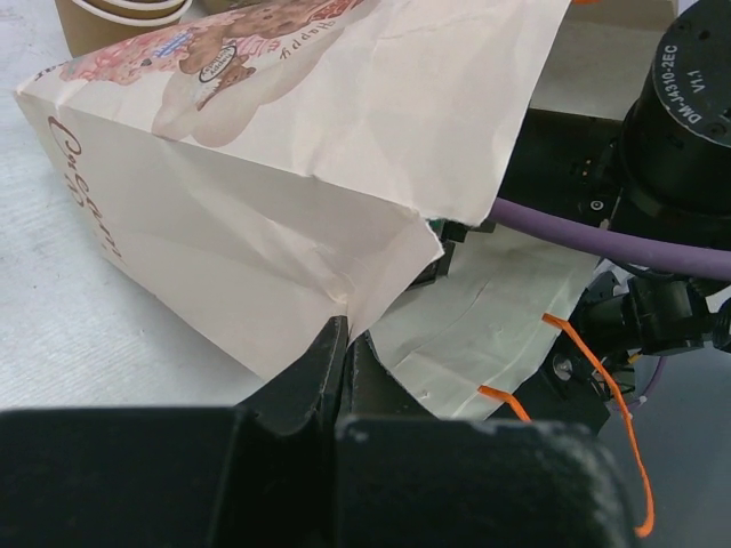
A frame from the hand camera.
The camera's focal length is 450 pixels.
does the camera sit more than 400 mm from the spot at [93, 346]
nope
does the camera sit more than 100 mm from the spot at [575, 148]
yep
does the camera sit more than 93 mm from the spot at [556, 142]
yep
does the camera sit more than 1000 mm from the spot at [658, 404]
nope
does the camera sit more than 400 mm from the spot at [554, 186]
nope
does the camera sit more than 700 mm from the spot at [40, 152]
nope
